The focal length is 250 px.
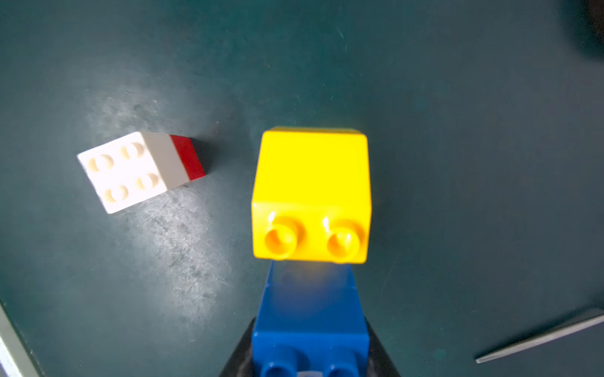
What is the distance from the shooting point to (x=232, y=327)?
22.5 centimetres

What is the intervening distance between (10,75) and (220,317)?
0.785ft

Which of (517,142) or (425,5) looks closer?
(425,5)

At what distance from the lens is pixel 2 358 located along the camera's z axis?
19.9 centimetres

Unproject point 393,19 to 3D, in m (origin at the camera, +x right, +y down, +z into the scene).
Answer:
(0.080, -0.138, 0.221)

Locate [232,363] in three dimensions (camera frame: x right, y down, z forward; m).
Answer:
(-0.021, 0.049, 0.074)

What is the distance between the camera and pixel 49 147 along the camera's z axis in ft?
0.624

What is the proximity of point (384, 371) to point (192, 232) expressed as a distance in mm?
185

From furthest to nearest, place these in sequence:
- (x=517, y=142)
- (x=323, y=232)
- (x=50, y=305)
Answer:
1. (x=517, y=142)
2. (x=50, y=305)
3. (x=323, y=232)

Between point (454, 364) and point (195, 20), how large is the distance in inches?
15.45

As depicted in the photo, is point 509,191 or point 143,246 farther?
point 509,191

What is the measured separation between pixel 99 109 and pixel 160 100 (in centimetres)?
4.6

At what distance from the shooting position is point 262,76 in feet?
0.684

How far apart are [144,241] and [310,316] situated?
0.190 metres

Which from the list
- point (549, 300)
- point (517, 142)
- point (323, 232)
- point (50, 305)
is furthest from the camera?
point (549, 300)

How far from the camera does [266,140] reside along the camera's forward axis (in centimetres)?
9.0

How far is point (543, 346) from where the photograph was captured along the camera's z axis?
0.912 ft

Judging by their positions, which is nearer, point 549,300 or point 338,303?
point 338,303

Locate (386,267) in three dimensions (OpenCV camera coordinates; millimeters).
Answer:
(82, 72, 242)

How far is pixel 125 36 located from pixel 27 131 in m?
0.101

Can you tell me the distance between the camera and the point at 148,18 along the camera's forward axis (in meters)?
0.192

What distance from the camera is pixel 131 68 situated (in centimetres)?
19.3

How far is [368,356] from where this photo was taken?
0.076 metres
